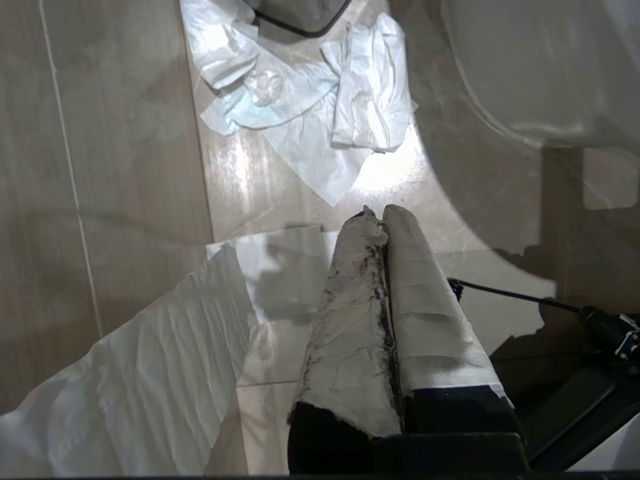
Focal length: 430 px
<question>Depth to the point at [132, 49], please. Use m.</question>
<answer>About 0.435 m</answer>
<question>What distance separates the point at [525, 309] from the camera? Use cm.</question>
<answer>About 59.4 cm</answer>
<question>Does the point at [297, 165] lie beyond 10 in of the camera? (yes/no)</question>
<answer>Yes</answer>
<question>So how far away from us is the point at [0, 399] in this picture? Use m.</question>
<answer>About 0.237 m</answer>
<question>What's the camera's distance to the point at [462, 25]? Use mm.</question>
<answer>About 512 mm</answer>
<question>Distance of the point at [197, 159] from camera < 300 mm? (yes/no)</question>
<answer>No</answer>
